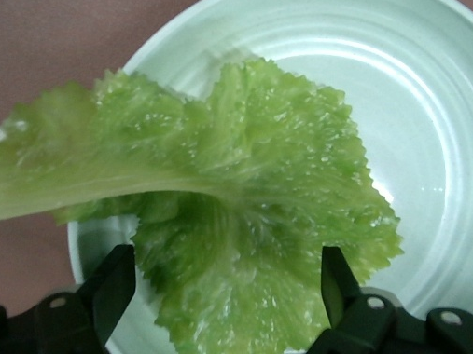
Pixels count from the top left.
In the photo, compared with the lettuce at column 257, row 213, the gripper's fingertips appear lower.
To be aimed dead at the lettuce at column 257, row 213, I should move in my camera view up.
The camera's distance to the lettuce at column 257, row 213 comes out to 13.4 centimetres.
